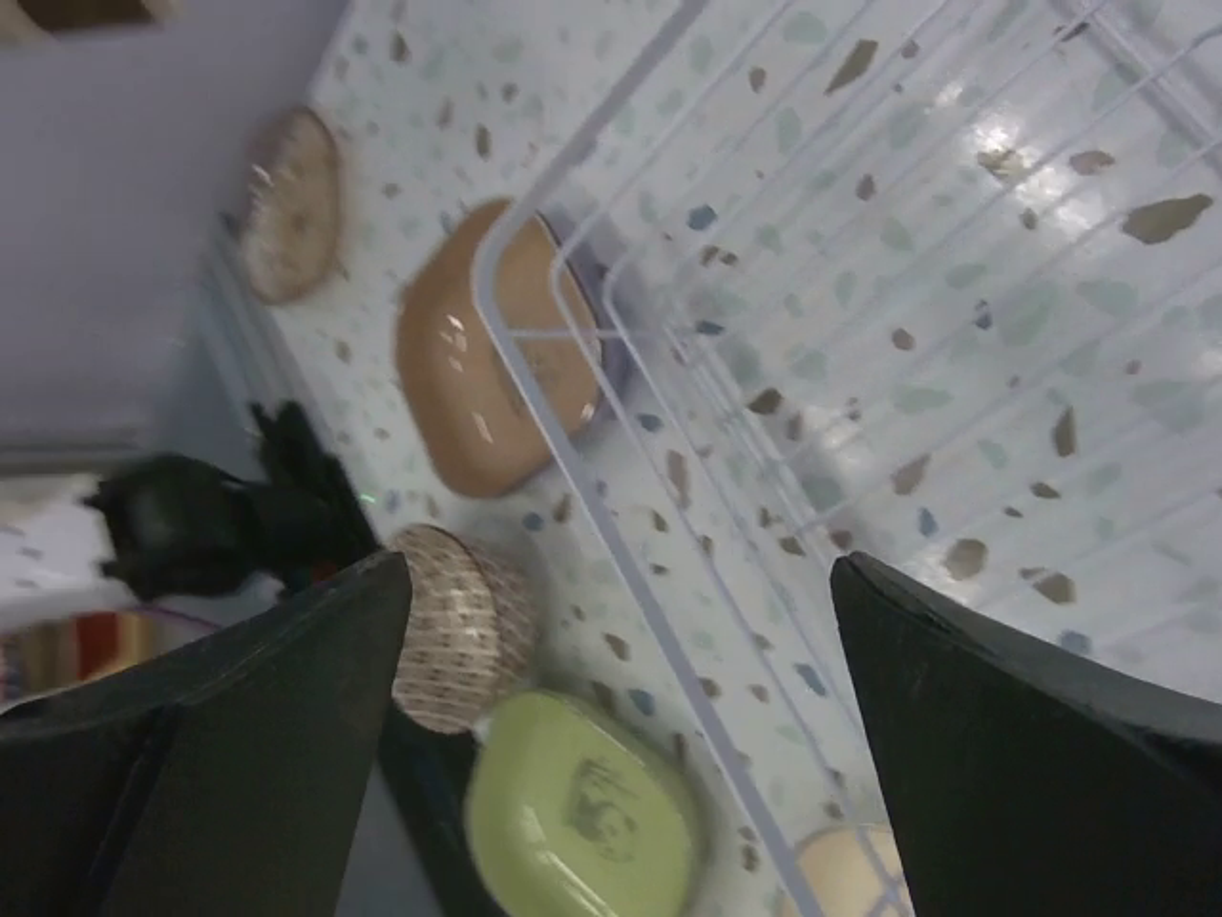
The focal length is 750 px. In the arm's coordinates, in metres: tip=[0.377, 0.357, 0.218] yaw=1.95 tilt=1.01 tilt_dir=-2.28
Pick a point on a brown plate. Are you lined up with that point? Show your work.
Brown plate: at (478, 428)
Spot straight below the gripper: (915, 500)
Gap right in the picture ≈ -0.251 m
Gap up in the picture ≈ 0.034 m
Picture right, in the arm's axes = (cos(yaw), sin(yaw)) = (cos(1.95), sin(1.95)) = (-0.370, 0.929)
Picture up, in the arm's axes = (-sin(yaw), cos(yaw)) = (-0.929, -0.370)
Move = gap right × picture right + gap up × picture up = -0.251 × (-0.370, 0.929) + 0.034 × (-0.929, -0.370) = (0.061, -0.246) m
New position = tip + move = (0.377, 0.357) + (0.061, -0.246) = (0.438, 0.111) m
Length of the move = √(0.061² + (-0.246)²) = 0.253 m
Lined up (within 0.02 m)? 0.253 ≥ 0.02, so no
